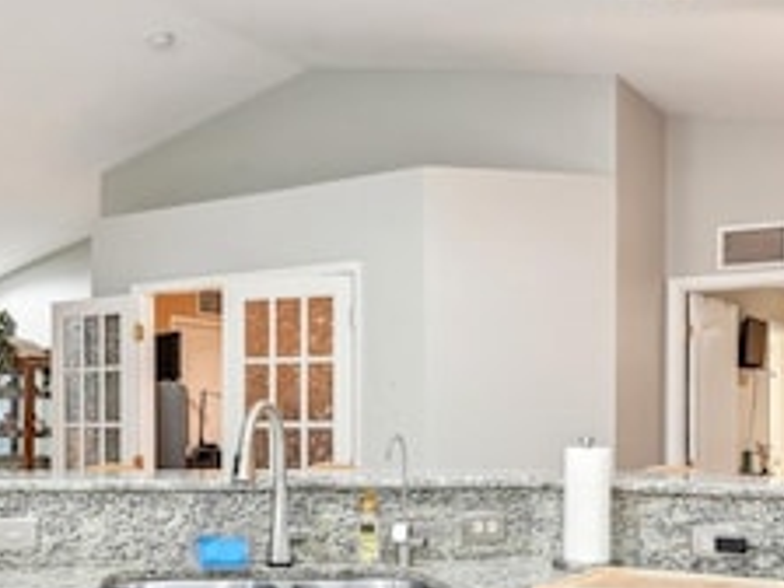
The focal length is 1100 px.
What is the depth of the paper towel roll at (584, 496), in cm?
258.6
